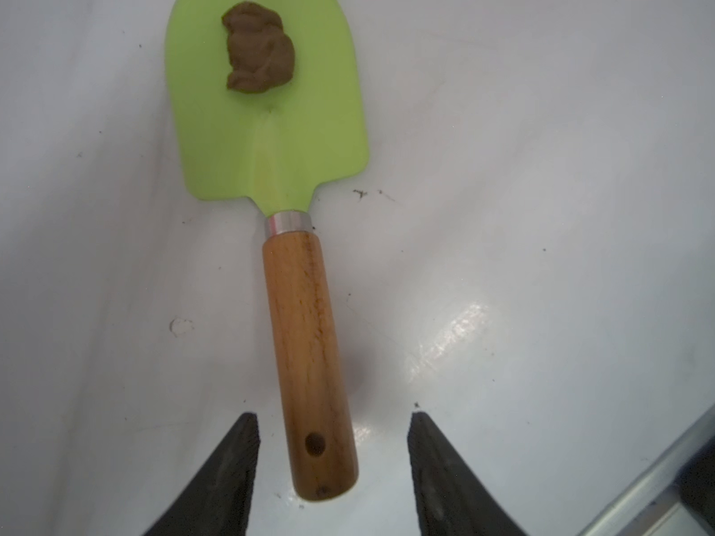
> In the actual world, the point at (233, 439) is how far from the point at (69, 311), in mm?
100
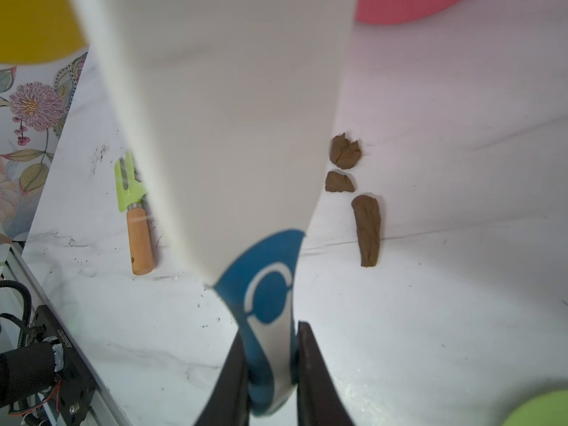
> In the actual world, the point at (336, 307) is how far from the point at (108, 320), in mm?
321
